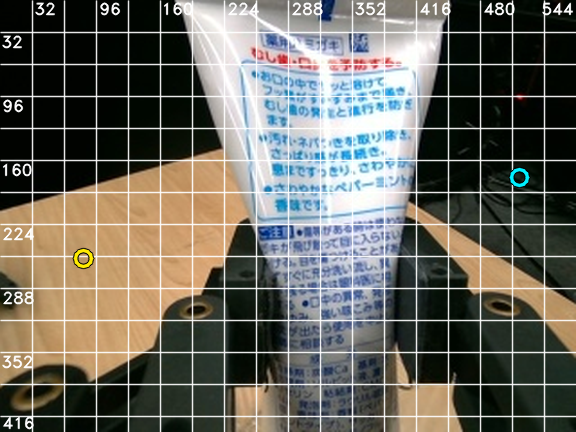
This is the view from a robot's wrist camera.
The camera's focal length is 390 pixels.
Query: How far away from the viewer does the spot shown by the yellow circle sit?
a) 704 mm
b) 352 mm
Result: b
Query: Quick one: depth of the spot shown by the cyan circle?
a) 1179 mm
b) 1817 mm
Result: b
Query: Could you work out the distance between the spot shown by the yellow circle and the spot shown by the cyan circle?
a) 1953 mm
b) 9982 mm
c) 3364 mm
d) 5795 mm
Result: a
